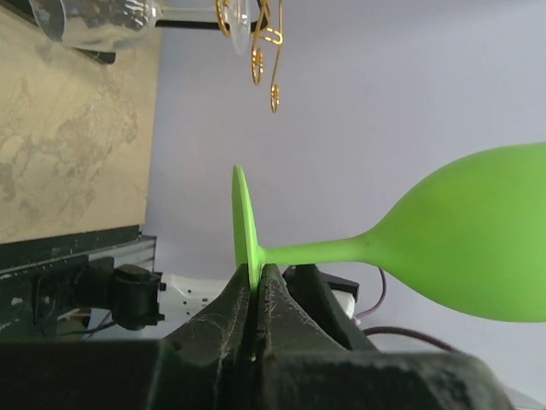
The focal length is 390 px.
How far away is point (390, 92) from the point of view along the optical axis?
0.842m

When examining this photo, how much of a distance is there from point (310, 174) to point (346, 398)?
0.839 metres

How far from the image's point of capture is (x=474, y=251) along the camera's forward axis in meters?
0.141

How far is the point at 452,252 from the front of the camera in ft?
0.472

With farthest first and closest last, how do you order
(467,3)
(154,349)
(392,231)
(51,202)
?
(467,3) > (51,202) > (392,231) > (154,349)

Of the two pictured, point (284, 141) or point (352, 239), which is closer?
point (352, 239)

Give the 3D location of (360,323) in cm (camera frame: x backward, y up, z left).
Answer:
(-84.5, -26.2, -19.4)

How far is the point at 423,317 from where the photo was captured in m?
0.832

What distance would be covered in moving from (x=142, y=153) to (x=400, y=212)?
751 millimetres

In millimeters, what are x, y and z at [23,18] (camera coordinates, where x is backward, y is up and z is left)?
(-469, 226, 303)

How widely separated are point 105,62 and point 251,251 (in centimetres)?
61.3

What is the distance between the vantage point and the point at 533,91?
0.806 metres

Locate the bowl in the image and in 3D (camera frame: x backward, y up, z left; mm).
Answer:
(500, 243), at (-138, -14, -83)

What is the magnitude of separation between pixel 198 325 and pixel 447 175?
122 millimetres

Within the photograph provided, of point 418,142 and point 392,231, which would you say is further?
point 418,142

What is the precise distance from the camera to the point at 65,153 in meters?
0.575

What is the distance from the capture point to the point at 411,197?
161 millimetres

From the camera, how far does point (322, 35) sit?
0.858 metres
